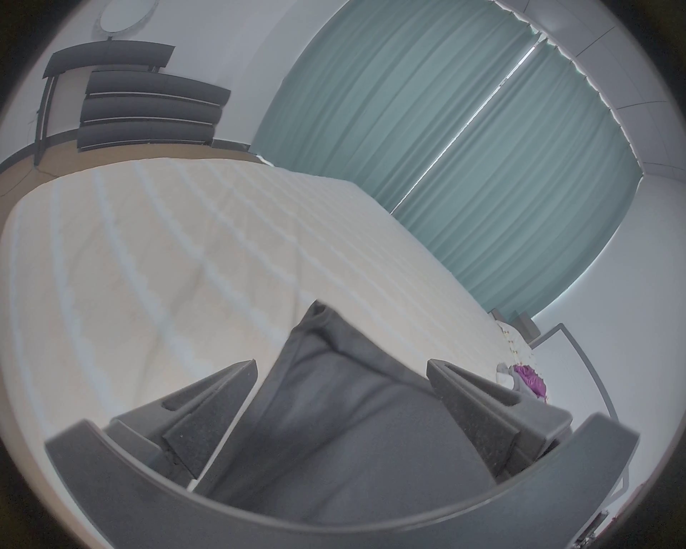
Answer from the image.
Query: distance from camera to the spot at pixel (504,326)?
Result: About 113.8 centimetres from the camera.
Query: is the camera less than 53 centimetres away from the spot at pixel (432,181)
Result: no
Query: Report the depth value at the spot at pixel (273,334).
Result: Maybe 18.6 centimetres.
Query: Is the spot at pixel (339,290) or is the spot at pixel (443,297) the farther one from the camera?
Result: It would be the spot at pixel (443,297).
